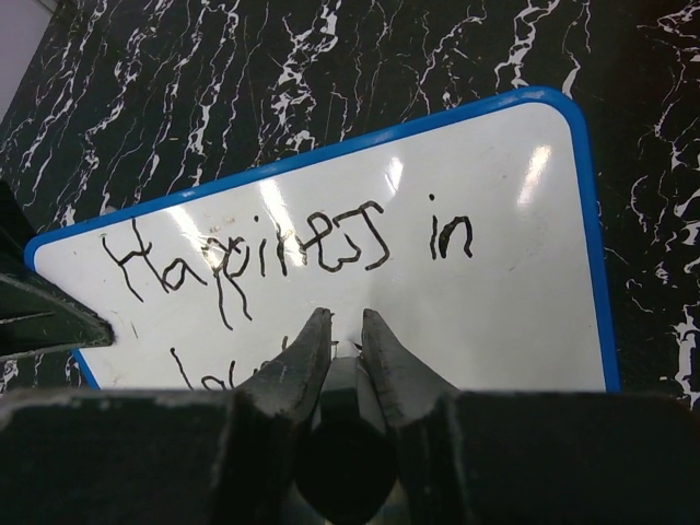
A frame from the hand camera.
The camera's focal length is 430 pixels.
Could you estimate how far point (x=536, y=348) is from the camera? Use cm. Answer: Point (x=536, y=348) sits about 19.6 cm away.
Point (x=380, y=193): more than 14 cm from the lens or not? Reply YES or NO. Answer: YES
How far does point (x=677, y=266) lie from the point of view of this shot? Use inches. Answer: 10.2 in, roughly.
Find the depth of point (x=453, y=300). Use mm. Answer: The camera is 199 mm from point (x=453, y=300).
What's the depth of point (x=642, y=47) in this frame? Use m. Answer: Estimated at 0.311 m.
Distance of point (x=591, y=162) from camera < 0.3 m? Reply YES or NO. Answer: YES
